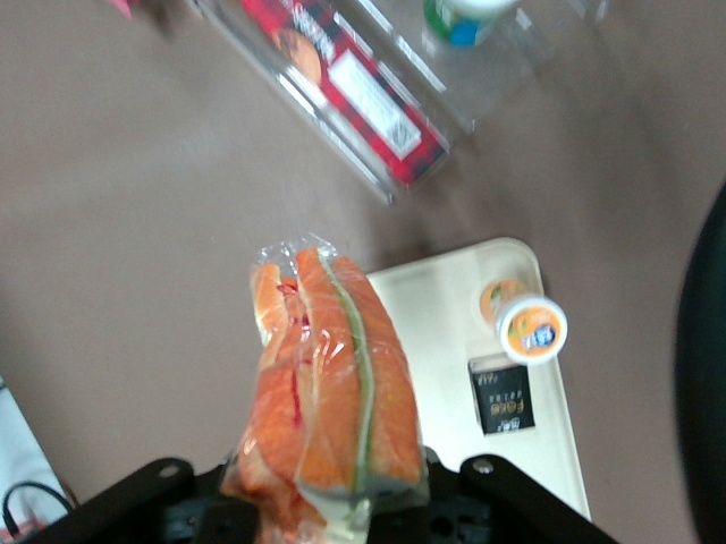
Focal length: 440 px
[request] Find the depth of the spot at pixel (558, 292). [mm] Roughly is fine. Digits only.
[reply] 425
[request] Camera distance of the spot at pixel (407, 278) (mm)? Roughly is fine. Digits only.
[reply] 425
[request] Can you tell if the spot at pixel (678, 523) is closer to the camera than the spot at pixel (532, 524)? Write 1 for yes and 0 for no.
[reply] 0
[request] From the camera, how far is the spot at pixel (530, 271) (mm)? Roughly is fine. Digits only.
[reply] 417
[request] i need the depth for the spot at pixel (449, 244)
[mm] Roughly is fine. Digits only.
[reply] 419
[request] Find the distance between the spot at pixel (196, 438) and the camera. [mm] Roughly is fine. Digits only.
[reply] 473
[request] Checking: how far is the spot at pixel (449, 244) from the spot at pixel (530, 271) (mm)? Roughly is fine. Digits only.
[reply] 81
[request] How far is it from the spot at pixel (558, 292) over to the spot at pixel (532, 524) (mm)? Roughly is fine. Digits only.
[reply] 376
